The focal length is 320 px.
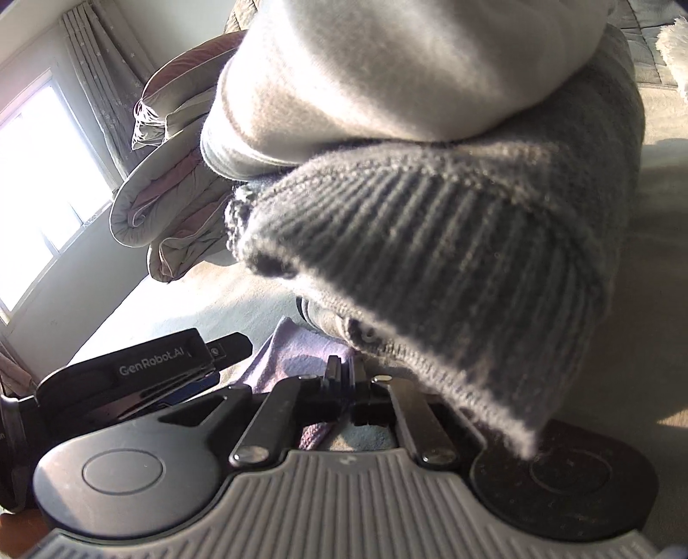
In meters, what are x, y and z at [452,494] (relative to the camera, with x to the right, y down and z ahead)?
(0.018, 0.036, 0.045)

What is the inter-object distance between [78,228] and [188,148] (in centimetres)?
190.4

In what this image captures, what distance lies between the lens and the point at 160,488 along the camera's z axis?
4.1cm

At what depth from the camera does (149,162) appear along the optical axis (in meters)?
0.635

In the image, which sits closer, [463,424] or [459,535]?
[459,535]

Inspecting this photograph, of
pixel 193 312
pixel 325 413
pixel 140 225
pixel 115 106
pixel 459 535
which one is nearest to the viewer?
pixel 459 535

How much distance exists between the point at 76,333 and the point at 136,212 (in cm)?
183.0

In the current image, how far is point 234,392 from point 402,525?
62mm

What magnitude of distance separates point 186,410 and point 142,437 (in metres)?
0.019

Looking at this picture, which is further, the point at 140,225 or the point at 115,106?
the point at 115,106

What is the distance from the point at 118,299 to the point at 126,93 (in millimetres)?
1482

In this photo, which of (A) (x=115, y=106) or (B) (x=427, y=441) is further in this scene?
(A) (x=115, y=106)

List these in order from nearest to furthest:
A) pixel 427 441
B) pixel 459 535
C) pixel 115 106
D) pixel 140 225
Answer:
pixel 459 535 < pixel 427 441 < pixel 140 225 < pixel 115 106

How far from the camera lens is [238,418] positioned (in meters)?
0.071

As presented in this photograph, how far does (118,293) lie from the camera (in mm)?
1845

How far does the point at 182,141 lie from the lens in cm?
66.2

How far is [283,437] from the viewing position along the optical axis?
62 mm

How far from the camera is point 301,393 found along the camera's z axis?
0.296ft

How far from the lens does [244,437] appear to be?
0.060 metres

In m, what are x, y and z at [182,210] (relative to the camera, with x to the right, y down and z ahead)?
(-0.402, -0.184, 0.699)

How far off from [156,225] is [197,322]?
377mm

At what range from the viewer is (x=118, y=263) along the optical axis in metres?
1.828

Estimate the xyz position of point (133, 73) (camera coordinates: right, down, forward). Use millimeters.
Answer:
(-1538, -1539, 1536)
